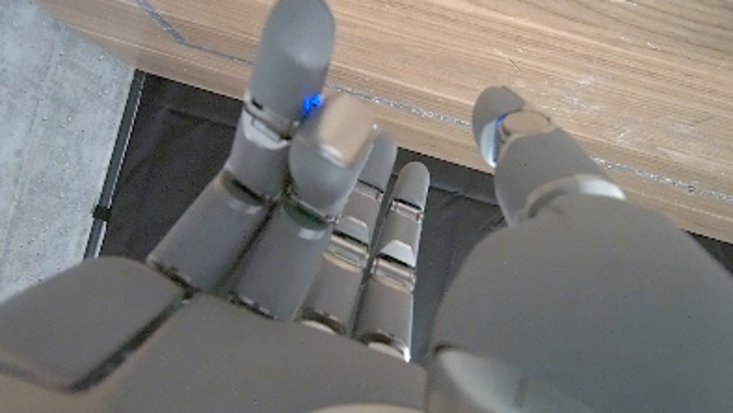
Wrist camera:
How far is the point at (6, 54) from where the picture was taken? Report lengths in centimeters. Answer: 55
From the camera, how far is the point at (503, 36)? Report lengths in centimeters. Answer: 31
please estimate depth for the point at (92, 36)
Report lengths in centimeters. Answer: 63
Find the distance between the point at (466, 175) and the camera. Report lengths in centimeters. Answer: 78
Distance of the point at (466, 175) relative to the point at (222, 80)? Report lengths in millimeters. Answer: 452
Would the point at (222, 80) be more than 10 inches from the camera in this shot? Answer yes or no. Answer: yes
